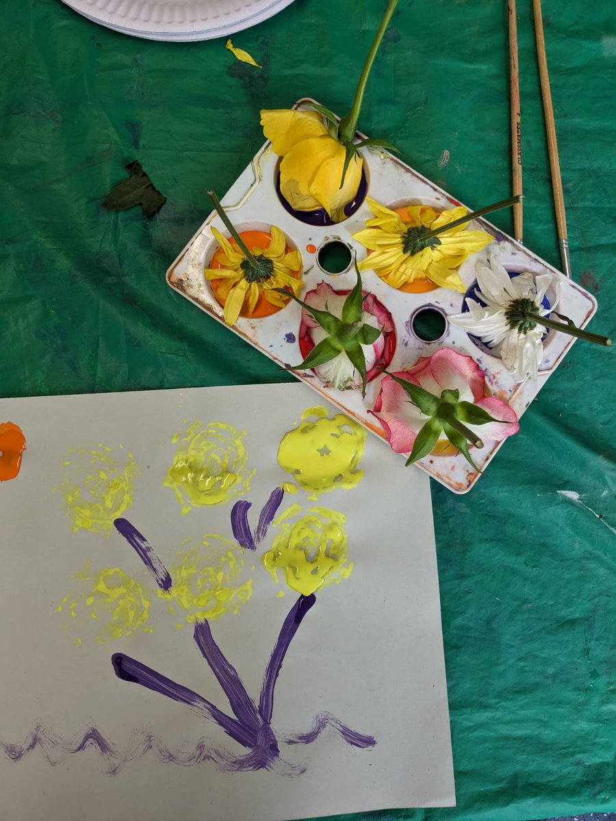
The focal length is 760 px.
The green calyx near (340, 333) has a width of 5.4 centimetres.
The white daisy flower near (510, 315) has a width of 7.2 centimetres.
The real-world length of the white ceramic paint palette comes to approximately 22.1 centimetres.
